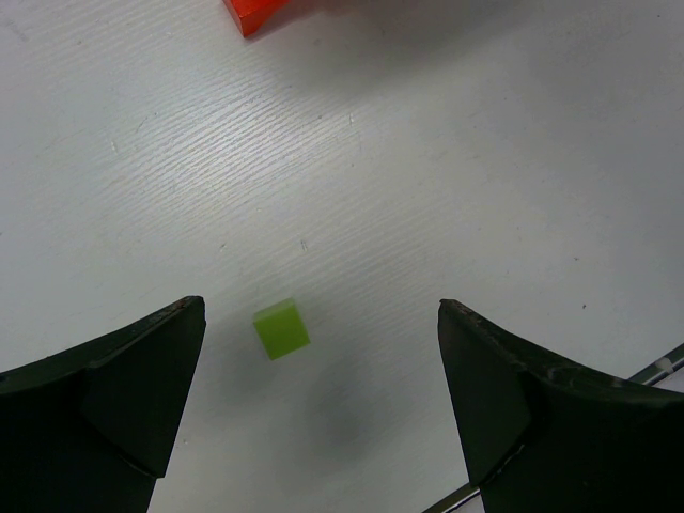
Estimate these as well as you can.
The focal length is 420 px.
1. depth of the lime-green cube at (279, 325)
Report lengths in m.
0.244 meters
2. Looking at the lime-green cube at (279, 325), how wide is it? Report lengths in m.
0.025 meters
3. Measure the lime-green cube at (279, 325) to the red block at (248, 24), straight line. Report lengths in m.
0.170 meters
